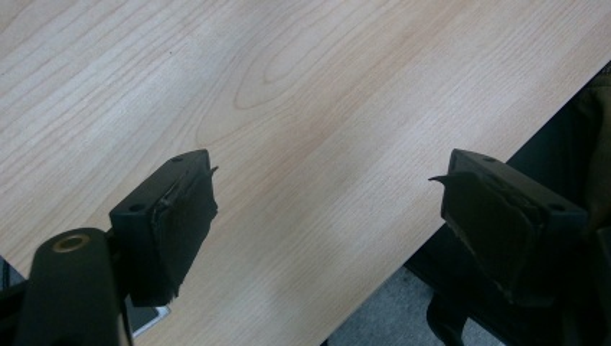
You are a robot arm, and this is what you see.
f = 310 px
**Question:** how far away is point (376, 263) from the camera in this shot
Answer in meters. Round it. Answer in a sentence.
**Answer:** The camera sees point (376, 263) at a depth of 0.18 m.

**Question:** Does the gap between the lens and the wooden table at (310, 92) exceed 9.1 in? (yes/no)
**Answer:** No

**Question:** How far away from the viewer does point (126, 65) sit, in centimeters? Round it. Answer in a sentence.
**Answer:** Point (126, 65) sits 17 cm from the camera.

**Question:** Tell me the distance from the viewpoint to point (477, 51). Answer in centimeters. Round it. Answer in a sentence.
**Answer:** Point (477, 51) appears at a camera distance of 18 cm.

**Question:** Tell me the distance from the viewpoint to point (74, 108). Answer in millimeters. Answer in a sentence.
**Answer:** Point (74, 108) is at a depth of 165 mm.

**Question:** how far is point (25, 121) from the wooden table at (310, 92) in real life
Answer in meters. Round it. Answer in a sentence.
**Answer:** Taking depth into account, the wooden table at (310, 92) and point (25, 121) are 0.15 m apart.

